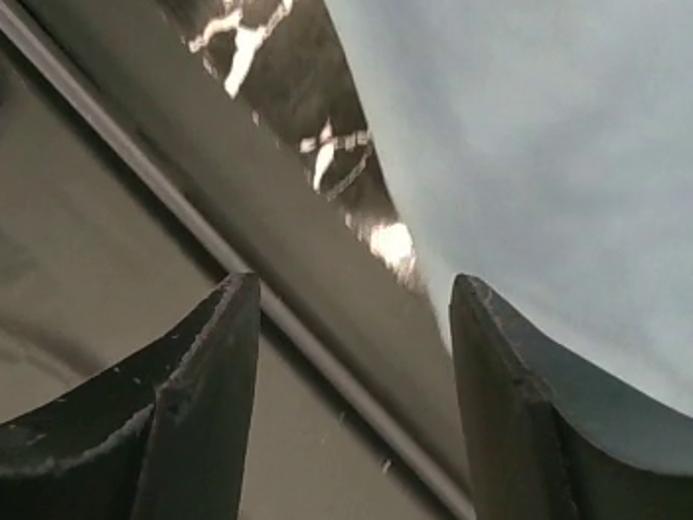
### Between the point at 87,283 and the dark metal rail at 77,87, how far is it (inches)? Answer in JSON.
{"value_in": 2.3}

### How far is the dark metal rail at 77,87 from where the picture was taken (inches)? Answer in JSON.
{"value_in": 8.6}

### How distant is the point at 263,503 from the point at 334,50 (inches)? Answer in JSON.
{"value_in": 5.6}

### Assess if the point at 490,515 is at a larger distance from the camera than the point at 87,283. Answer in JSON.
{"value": false}

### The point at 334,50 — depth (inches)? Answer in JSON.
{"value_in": 7.9}

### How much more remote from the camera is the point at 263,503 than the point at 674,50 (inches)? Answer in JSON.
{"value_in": 2.6}

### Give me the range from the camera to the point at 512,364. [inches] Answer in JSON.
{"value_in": 4.0}

